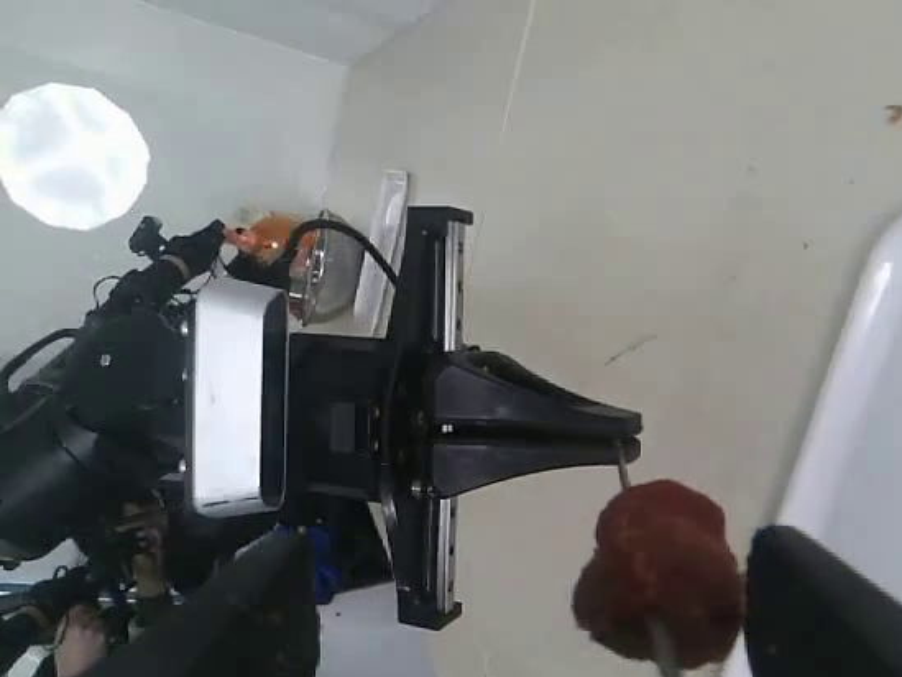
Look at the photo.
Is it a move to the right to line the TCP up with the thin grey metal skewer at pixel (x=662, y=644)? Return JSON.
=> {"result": true}
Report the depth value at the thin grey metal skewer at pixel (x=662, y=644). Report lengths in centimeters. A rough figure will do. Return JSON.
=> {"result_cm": 12}
